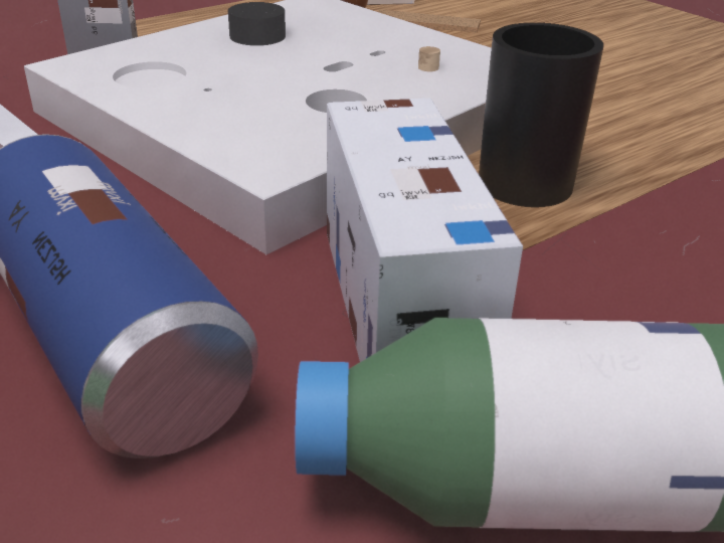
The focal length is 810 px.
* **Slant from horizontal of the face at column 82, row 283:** 31°
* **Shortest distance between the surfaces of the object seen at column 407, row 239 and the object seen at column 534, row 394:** 0.5 cm
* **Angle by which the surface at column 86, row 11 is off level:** 90°
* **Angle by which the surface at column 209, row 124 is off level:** 0°
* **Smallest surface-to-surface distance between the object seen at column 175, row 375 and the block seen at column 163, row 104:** 3.6 cm
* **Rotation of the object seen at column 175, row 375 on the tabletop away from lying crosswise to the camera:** 55°
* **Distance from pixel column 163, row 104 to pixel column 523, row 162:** 17.5 cm
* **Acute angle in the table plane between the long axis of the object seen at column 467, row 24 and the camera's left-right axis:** 14°
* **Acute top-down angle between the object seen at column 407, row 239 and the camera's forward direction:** 11°
